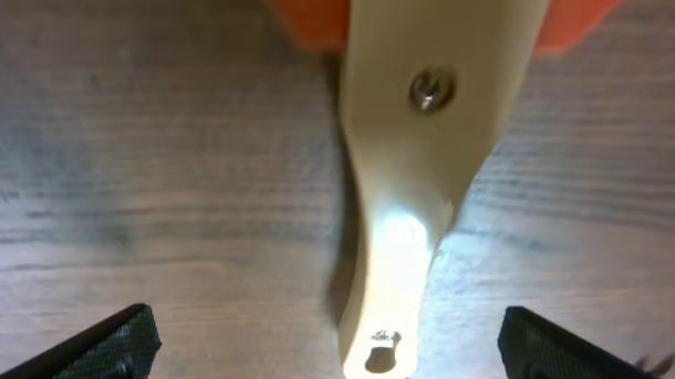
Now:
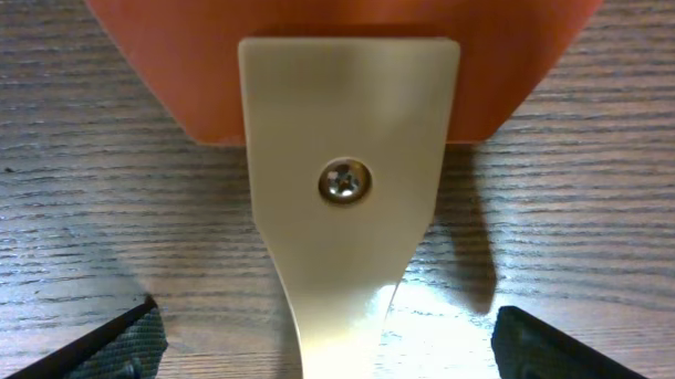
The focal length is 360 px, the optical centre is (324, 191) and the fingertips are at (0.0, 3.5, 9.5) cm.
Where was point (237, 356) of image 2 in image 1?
[293, 270]
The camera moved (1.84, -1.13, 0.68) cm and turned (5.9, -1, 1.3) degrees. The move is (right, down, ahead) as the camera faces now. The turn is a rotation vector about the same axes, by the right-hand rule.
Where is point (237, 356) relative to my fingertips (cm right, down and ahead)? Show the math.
Same point in image 1: (293, 270)
Lens distortion: small
Corrected for the turn = (293, 270) rotated by (-5.9, 1, -1.3) degrees = (301, 310)
Shift in x = 301 - 237 = 64 px
Pixels from centre = 301 - 324 = -23 px
Depth = (focal length * move right - pixels from centre * move ahead) / shift = (360 * 1.84 - (-23) * 0.68) / 64 = (662.4 - (-15.64)) / 64 = 678.04 / 64 = 10.6 cm
Right of the camera = (x - centre x) * depth / focal length = (237 - 324) * 10.6 / 360 = -2.6 cm
Down from the camera = (y - centre y) * depth / focal length = (356 - 191) * 10.6 / 360 = 4.9 cm
From the fingertips = (right, down, depth) - fingertips = (-2.6, 4.9, 10.6) - (0.0, 3.5, 9.5) = (-2.6, 1.4, 1.1) cm
Between the fingers? maybe
